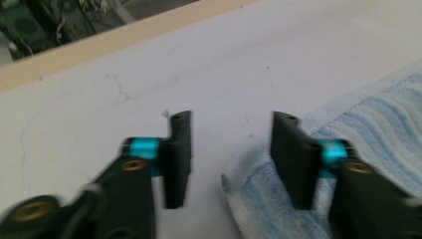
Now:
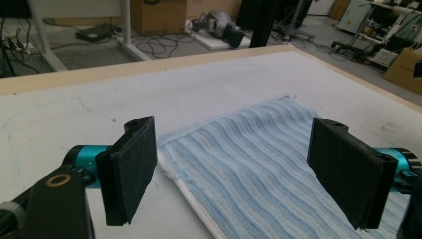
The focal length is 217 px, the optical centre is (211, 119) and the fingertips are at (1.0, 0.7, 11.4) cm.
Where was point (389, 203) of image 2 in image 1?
out of view
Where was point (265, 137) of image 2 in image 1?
out of view
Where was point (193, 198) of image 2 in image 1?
out of view
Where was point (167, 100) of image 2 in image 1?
[251, 64]
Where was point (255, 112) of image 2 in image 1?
out of view
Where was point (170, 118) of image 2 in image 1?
[260, 101]
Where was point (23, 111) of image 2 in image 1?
[46, 107]
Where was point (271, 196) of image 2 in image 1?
out of view
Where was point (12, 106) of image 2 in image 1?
[35, 100]
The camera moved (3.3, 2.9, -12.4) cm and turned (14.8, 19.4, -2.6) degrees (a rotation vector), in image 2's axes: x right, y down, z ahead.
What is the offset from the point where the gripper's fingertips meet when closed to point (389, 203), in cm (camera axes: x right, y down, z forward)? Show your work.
Same point in image 1: out of view, so can't triangulate
Estimated depth ≈ 22.8 cm
Right of the camera ≈ 19.0 cm
Down from the camera ≈ 8.9 cm
Offset = (right, down, depth) − fingertips = (19.0, 8.9, 22.8) − (1.0, 0.7, 11.4) = (18.0, 8.2, 11.4) cm
Would closing now pinch that exact spot? no
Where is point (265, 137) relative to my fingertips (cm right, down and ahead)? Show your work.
Same point in image 1: out of view, so can't triangulate
Estimated depth ≈ 27.7 cm
Right of the camera = (x − centre x) × depth ÷ focal length = (265 − 211) × 27.7 ÷ 217 = 6.9 cm
Down from the camera = (y − centre y) × depth ÷ focal length = (137 − 119) × 27.7 ÷ 217 = 2.3 cm
Offset = (right, down, depth) − fingertips = (6.9, 2.3, 27.7) − (1.0, 0.7, 11.4) = (5.9, 1.6, 16.3) cm
Would closing now pinch that exact spot? no
